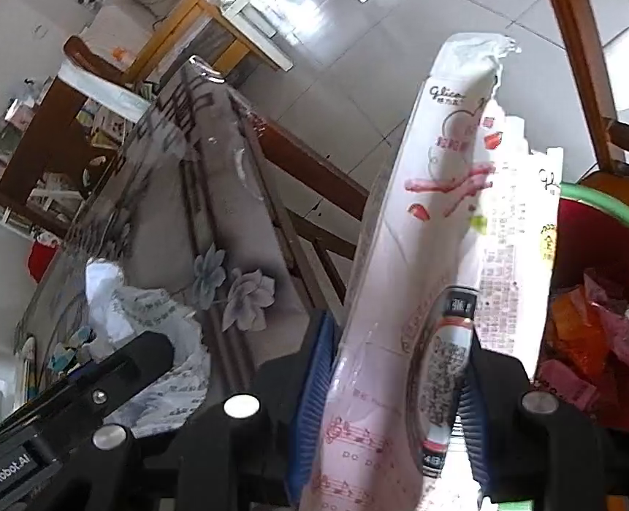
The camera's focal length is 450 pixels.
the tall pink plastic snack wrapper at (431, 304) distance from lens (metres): 0.10
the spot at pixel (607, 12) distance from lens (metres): 0.97
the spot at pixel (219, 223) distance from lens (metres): 0.43
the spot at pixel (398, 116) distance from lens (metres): 1.41
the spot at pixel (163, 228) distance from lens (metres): 0.53
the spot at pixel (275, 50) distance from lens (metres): 1.99
